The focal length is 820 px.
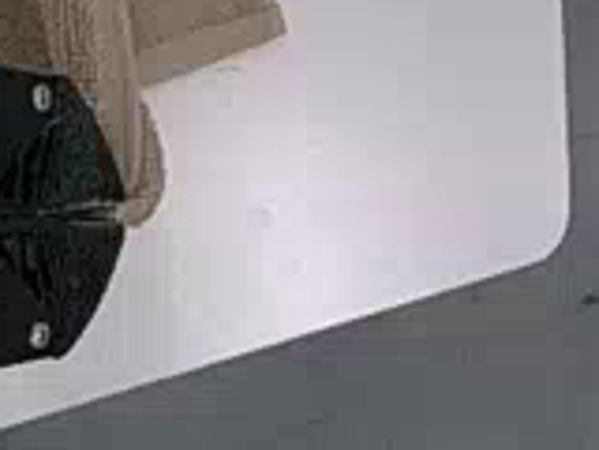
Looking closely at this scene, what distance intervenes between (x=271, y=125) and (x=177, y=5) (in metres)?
0.077

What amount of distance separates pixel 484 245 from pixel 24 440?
0.859 metres

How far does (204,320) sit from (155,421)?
954 millimetres

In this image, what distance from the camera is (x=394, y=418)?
5.255ft

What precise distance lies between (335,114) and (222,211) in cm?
8.3

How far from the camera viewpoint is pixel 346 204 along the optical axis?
0.429 metres

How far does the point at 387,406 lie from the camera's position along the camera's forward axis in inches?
62.39

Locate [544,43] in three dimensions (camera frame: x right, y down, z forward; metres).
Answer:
(0.164, -0.121, 0.525)

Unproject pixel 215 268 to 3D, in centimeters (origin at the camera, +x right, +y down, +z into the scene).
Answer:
(-3.8, 2.0, 38.4)

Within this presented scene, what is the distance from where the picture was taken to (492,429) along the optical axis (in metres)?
1.795

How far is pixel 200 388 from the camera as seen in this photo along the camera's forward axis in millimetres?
1325

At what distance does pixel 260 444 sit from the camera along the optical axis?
1407 mm

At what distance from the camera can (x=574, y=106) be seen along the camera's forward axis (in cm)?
190.9

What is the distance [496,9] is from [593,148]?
1597mm

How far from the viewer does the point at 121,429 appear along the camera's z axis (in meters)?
1.249

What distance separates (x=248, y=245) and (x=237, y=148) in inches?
1.83

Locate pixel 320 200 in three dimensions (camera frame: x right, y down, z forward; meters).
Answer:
(0.012, -0.013, 0.418)

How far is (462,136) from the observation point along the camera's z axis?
480 mm
